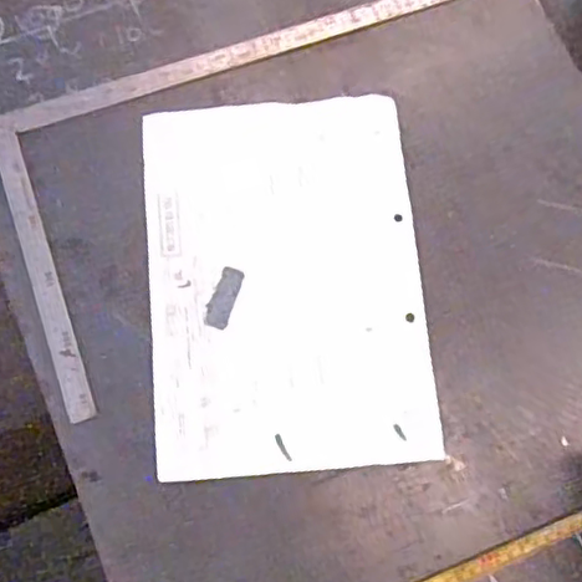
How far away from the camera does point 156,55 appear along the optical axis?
59.4cm

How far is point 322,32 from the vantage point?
23.73 inches

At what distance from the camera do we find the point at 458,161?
1.894 feet

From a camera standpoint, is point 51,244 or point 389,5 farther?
point 389,5

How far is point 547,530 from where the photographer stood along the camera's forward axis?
1.673ft

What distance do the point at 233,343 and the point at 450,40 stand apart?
31.7 cm

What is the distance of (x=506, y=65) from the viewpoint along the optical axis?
60.6 centimetres

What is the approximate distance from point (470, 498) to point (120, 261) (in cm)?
31.7

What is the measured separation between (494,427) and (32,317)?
0.36 metres

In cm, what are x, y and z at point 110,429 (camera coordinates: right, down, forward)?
(-13.1, 10.1, 50.5)

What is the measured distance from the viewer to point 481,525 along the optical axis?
0.51 meters

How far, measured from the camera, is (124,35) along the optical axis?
1.950ft

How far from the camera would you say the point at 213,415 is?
513 millimetres

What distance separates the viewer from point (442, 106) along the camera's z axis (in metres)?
0.59

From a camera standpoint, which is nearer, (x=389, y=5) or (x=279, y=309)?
(x=279, y=309)

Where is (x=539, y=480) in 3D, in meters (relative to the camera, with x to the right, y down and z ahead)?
(0.180, 0.138, 0.521)

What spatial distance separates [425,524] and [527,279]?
203 mm

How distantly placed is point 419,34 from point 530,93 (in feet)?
0.34

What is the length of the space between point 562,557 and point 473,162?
30.4cm

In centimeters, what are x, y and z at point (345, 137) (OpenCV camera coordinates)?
(4.3, -12.2, 56.7)
